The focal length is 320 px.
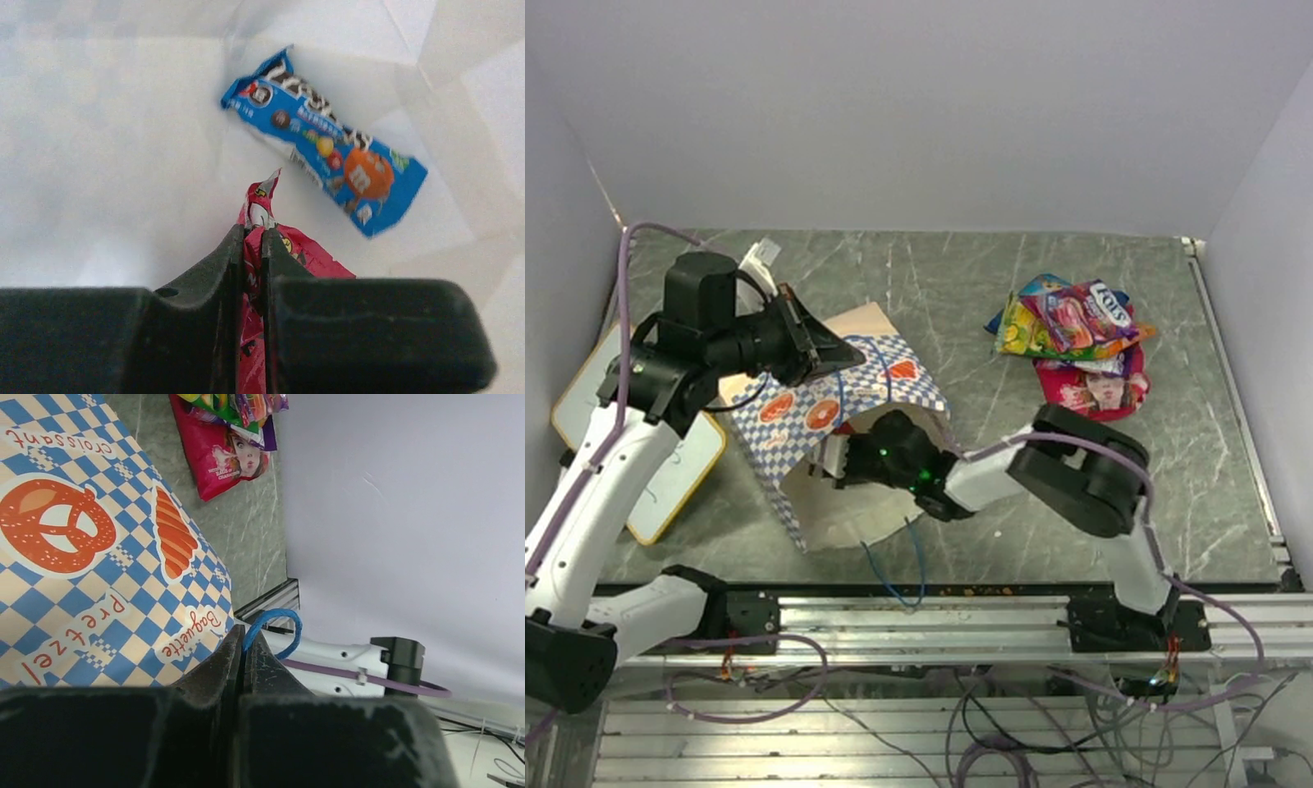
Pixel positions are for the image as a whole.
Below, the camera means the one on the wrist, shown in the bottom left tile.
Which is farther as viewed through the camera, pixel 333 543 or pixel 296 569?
pixel 296 569

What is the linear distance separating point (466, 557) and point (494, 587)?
89 mm

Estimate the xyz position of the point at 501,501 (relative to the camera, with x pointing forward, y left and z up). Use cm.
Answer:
(62.1, -46.9, 17.9)

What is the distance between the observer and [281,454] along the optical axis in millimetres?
803

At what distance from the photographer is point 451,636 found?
0.77m

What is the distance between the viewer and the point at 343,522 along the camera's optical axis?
78.8 centimetres

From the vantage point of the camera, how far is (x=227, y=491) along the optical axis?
0.61 m

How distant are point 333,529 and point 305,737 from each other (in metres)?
0.81

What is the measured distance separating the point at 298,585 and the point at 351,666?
61.0cm

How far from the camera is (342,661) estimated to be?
0.32m

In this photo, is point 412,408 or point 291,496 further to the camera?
point 291,496

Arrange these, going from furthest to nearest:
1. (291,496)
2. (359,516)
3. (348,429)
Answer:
(291,496)
(359,516)
(348,429)

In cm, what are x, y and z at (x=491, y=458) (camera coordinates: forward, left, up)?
(60.3, -43.7, 25.6)

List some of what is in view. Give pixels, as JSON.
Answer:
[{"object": "thin blue cord handle", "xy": [275, 628]}]

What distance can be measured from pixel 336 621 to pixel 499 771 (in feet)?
1.53

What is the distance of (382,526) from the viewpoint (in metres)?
0.75

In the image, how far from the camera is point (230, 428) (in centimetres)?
50.4

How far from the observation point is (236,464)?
1.710 ft
